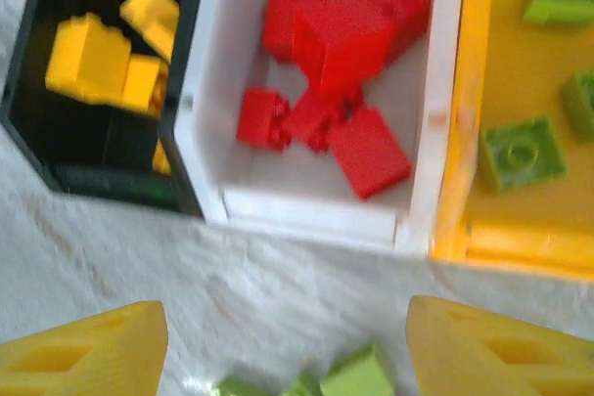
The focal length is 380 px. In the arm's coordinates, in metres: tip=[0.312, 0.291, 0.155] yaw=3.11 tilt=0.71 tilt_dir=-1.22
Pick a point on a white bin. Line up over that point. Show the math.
White bin: at (311, 213)
Going straight down, the gripper lands at: (359, 279)
Offset right in the picture ≈ -0.016 m
Offset up in the picture ≈ 0.035 m
Picture right, in the arm's axes = (cos(yaw), sin(yaw)) = (cos(3.11), sin(3.11)) = (-1.000, 0.032)
Picture up, in the arm's axes = (-sin(yaw), cos(yaw)) = (-0.032, -1.000)
Move = offset right × picture right + offset up × picture up = -0.016 × (-1.000, 0.032) + 0.035 × (-0.032, -1.000) = (0.015, -0.036) m
Goal = tip + move = (0.312, 0.291) + (0.015, -0.036) = (0.327, 0.255) m
Distance to move = √(0.015² + (-0.036)²) = 0.039 m
Already lined up (within 0.02 m)? 0.039 ≥ 0.02, so no
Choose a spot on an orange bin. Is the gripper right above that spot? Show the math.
Orange bin: at (516, 251)
Going straight down, the gripper lands at: (359, 279)
Offset right in the picture ≈ 0.075 m
Offset up in the picture ≈ 0.013 m
Picture right, in the arm's axes = (cos(yaw), sin(yaw)) = (cos(3.11), sin(3.11)) = (-1.000, 0.032)
Picture up, in the arm's axes = (-sin(yaw), cos(yaw)) = (-0.032, -1.000)
Move = offset right × picture right + offset up × picture up = 0.075 × (-1.000, 0.032) + 0.013 × (-0.032, -1.000) = (-0.075, -0.011) m
Goal = tip + move = (0.312, 0.291) + (-0.075, -0.011) = (0.237, 0.280) m
Distance to move = √((-0.075)² + (-0.011)²) = 0.076 m
Lined up (within 0.02 m)? 0.076 ≥ 0.02, so no
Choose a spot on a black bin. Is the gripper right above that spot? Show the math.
Black bin: at (104, 180)
Going straight down, the gripper lands at: (359, 279)
Offset right in the picture ≈ -0.147 m
Offset up in the picture ≈ 0.061 m
Picture right, in the arm's axes = (cos(yaw), sin(yaw)) = (cos(3.11), sin(3.11)) = (-1.000, 0.032)
Picture up, in the arm's axes = (-sin(yaw), cos(yaw)) = (-0.032, -1.000)
Move = offset right × picture right + offset up × picture up = -0.147 × (-1.000, 0.032) + 0.061 × (-0.032, -1.000) = (0.145, -0.066) m
Goal = tip + move = (0.312, 0.291) + (0.145, -0.066) = (0.457, 0.225) m
Distance to move = √(0.145² + (-0.066)²) = 0.159 m
Lined up (within 0.02 m)? 0.159 ≥ 0.02, so no
